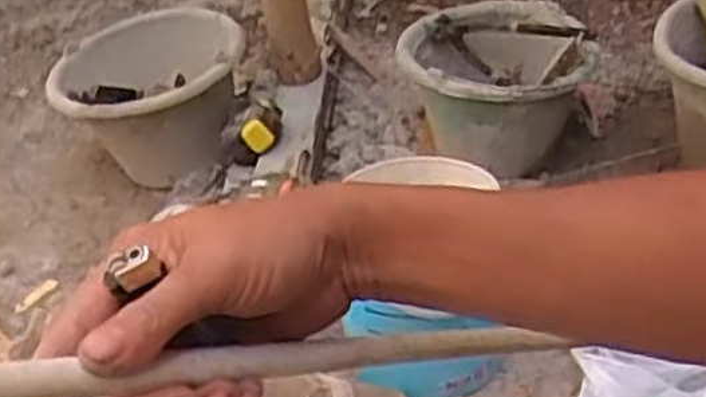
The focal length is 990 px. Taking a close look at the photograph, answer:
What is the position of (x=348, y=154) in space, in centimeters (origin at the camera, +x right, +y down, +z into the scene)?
(-0.5, -5.9, 135.2)

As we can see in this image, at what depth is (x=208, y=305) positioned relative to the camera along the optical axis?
403 mm

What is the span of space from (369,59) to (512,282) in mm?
1163

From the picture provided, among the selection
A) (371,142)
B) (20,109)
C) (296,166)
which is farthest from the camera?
(20,109)

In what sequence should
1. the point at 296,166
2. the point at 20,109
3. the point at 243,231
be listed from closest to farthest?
the point at 243,231
the point at 296,166
the point at 20,109

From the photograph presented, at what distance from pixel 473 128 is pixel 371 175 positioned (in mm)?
205

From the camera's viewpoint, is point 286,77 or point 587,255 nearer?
point 587,255

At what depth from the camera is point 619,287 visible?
0.431 m

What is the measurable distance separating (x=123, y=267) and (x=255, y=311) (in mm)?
56

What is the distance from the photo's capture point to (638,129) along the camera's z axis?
1289 millimetres

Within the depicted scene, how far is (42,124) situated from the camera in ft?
5.227

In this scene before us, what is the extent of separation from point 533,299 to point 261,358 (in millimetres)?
125

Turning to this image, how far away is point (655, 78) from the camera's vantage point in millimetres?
1398

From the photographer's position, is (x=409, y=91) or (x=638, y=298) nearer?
(x=638, y=298)

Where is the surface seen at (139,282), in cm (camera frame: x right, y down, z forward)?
(-8.4, 3.3, 40.4)

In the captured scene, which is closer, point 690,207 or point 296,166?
point 690,207

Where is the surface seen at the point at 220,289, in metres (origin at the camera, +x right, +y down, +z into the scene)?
(-0.053, 0.036, 0.404)

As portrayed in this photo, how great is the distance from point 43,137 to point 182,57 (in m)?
0.269

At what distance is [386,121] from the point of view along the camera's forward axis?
1.415 metres

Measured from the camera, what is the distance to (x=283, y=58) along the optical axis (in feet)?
4.746

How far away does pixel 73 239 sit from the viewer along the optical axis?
52.39 inches

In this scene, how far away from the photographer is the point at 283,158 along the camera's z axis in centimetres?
125.5

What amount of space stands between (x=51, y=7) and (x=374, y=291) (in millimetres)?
1797
